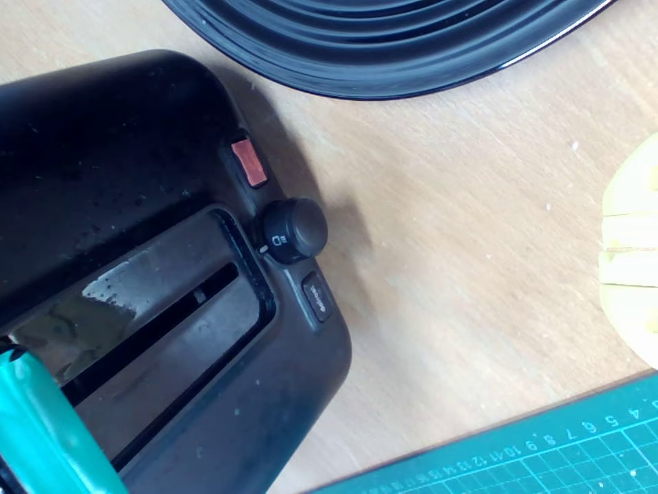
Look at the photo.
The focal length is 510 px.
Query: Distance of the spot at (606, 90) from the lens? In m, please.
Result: I'd estimate 0.238 m.
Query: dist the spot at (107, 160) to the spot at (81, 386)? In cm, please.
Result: Roughly 9.5 cm.
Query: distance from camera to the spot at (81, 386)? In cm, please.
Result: Approximately 19.0 cm.
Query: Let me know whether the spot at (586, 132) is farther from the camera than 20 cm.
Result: Yep.
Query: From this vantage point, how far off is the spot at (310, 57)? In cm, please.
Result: That's 28.0 cm.
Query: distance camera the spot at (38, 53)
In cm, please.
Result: Roughly 41.6 cm from the viewpoint.
